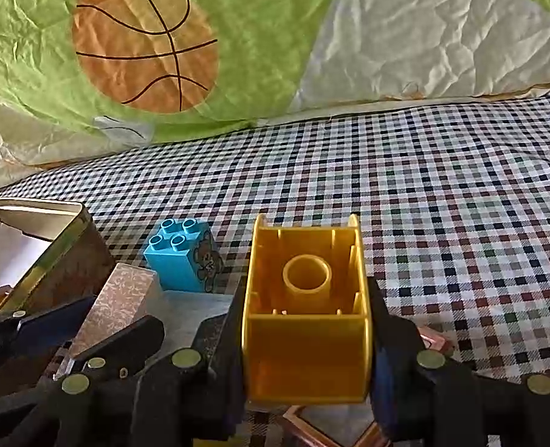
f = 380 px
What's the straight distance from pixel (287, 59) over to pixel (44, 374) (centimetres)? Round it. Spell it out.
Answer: thirty-two centimetres
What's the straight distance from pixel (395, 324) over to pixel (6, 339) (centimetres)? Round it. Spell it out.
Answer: sixteen centimetres
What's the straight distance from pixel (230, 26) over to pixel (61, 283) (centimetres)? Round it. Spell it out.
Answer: twenty-six centimetres
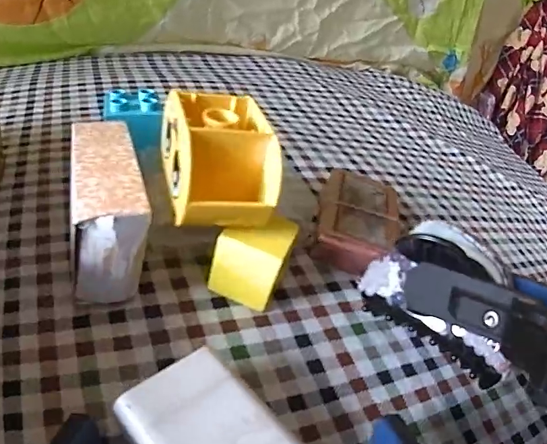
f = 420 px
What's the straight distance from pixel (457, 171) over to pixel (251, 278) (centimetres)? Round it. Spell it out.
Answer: twenty-eight centimetres
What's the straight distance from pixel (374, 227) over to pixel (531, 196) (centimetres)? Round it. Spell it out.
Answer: twenty-eight centimetres
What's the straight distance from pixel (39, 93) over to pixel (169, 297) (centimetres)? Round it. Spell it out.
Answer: twenty-three centimetres
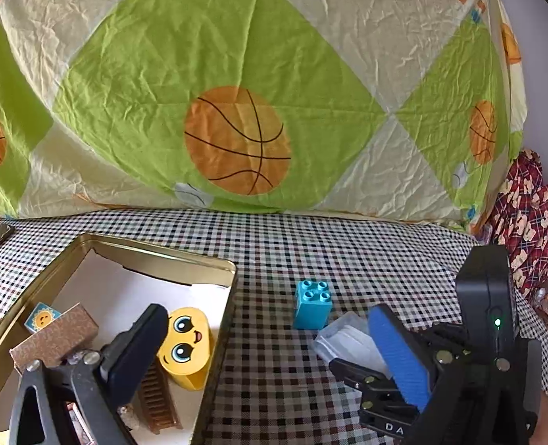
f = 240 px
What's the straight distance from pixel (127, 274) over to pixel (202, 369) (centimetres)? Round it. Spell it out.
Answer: sixteen centimetres
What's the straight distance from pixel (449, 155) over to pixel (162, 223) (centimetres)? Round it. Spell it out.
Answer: fifty-six centimetres
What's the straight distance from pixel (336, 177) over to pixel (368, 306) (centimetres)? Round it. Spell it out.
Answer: twenty-one centimetres
